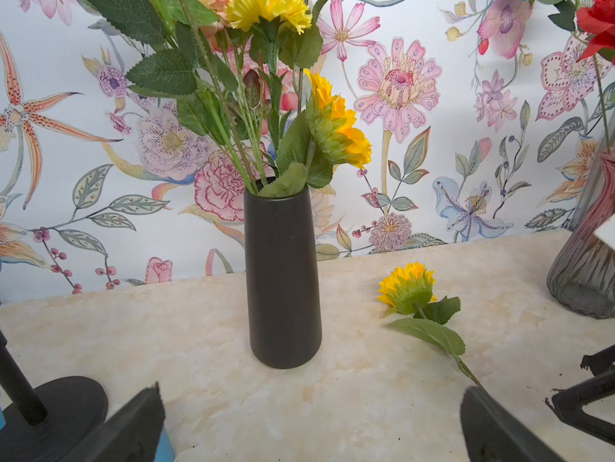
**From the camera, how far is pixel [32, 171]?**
Around 18.1 inches.

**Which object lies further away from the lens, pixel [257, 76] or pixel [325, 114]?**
Pixel [257, 76].

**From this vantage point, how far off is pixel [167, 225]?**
Around 20.9 inches.

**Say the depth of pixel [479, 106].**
Around 21.5 inches.

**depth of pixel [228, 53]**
Around 12.7 inches.

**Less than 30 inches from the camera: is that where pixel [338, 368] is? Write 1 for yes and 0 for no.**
1

